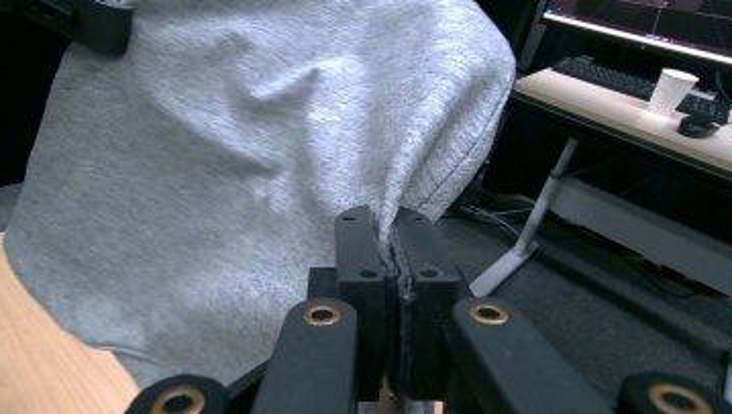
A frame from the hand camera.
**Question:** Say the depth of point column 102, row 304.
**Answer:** I'd estimate 21.2cm.

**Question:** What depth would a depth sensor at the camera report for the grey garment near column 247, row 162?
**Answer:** Approximately 18.9cm.

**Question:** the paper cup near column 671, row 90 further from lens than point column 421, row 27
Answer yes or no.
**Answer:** yes

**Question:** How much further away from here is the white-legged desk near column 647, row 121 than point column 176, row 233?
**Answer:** by 85.0cm

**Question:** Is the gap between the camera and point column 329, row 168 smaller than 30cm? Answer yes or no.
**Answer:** yes

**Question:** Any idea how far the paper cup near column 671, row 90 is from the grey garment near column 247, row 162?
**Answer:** approx 121.8cm

